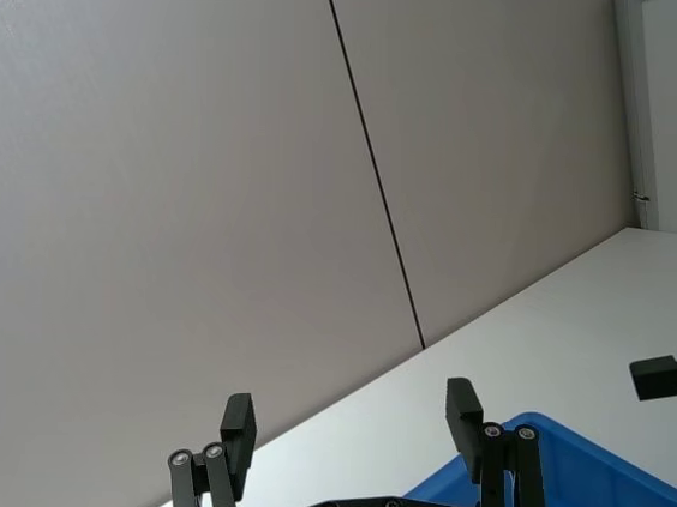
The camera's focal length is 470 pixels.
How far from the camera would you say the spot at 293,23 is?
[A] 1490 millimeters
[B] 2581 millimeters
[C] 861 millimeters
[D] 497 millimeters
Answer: [D]
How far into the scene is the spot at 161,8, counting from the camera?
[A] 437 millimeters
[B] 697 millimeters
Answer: [A]
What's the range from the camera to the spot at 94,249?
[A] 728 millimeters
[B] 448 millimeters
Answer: [B]
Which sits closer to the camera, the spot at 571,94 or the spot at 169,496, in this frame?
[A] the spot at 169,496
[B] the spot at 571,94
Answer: [A]
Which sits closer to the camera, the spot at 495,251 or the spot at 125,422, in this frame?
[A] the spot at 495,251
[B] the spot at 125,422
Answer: [B]
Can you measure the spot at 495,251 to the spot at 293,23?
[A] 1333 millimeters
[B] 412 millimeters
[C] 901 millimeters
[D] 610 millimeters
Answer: [B]
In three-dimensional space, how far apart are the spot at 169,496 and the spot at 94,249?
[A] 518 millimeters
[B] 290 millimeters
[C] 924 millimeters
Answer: [B]
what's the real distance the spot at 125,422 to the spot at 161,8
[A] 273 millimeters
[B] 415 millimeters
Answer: [B]
